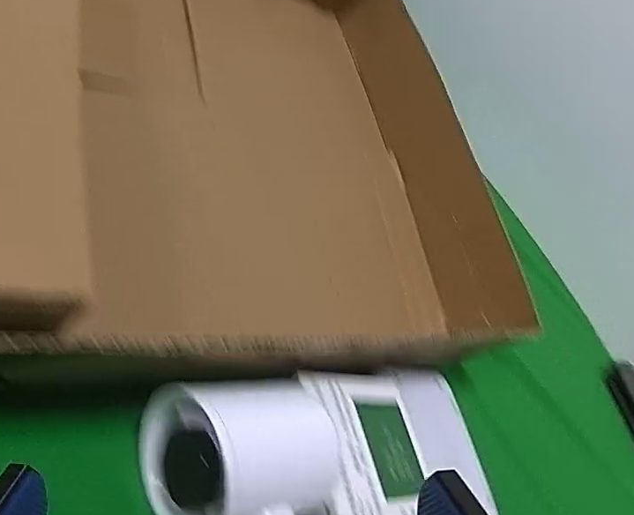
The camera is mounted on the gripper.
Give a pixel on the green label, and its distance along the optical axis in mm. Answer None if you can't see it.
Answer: (391, 450), 232 mm
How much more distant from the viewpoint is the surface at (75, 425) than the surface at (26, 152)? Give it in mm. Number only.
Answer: 48
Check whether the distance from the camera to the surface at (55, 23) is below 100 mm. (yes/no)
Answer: No.
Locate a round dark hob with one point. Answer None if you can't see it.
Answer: None
